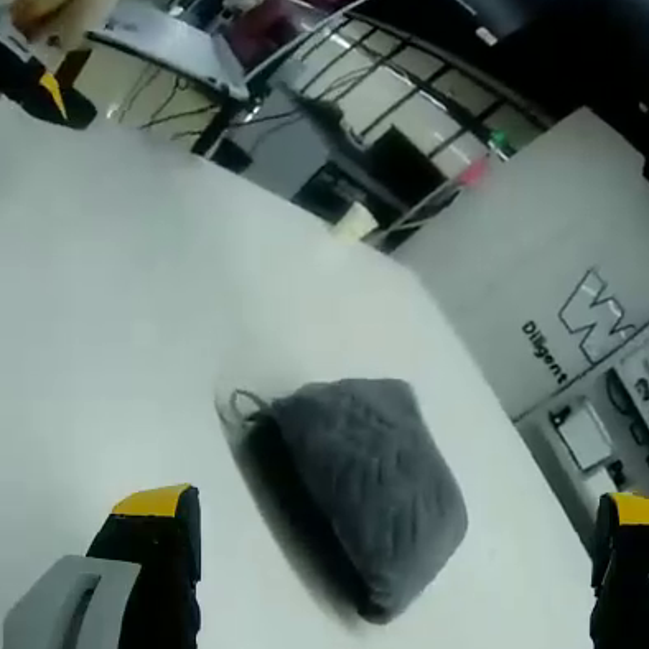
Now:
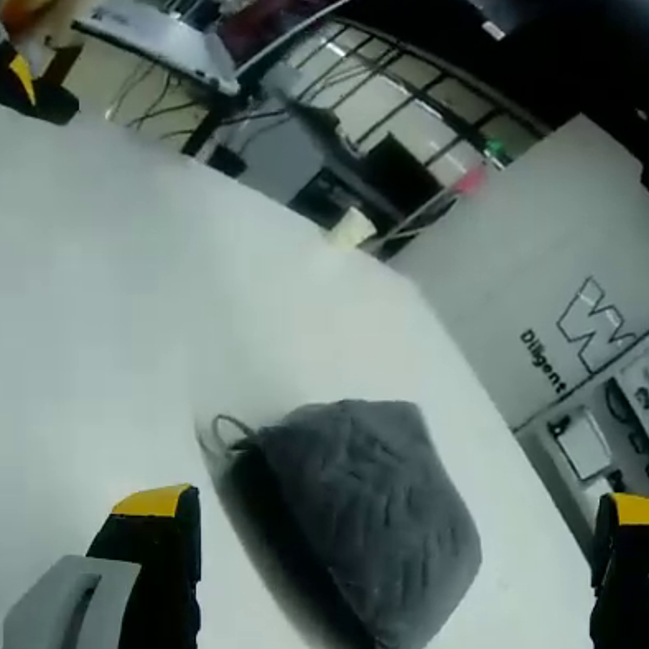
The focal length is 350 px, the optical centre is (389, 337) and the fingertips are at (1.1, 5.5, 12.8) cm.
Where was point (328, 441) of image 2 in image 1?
[328, 412]
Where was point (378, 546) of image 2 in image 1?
[371, 500]
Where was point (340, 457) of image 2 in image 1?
[339, 425]
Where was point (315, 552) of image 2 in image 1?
[318, 507]
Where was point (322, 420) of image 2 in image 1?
[324, 395]
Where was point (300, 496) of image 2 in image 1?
[306, 457]
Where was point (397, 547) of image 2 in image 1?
[388, 503]
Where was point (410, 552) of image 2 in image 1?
[400, 507]
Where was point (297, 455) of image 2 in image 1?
[300, 424]
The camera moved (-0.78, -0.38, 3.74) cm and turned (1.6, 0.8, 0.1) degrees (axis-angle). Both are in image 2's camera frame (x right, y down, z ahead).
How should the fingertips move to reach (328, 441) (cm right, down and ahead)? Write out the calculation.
Match in image 1: (328, 412)
Lens distortion: too large to triangulate
Estimated depth ≈ 19.6 cm
Right of the camera ≈ -3.6 cm
Down from the camera ≈ 6.1 cm
Offset = (right, down, depth) - fingertips = (-3.6, 6.1, 19.6) - (1.1, 5.5, 12.8) = (-4.7, 0.6, 6.8) cm
Between the fingers? no
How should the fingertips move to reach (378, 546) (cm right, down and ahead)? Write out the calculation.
Match in image 1: (371, 500)
Lens distortion: too large to triangulate
Estimated depth ≈ 17.2 cm
Right of the camera ≈ -0.6 cm
Down from the camera ≈ 11.8 cm
Offset = (right, down, depth) - fingertips = (-0.6, 11.8, 17.2) - (1.1, 5.5, 12.8) = (-1.7, 6.3, 4.4) cm
Between the fingers? no
